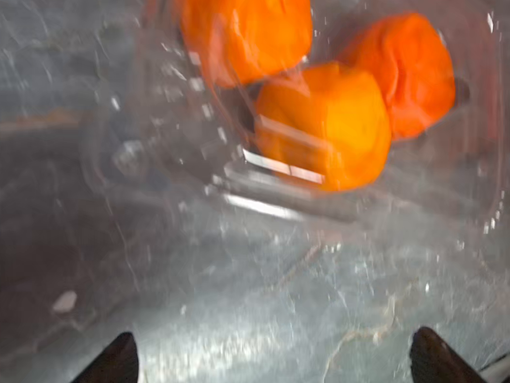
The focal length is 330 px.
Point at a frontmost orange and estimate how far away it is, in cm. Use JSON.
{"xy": [322, 118], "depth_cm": 15.8}
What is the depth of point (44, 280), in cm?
13.8
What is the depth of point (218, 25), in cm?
14.9
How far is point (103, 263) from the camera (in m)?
0.150
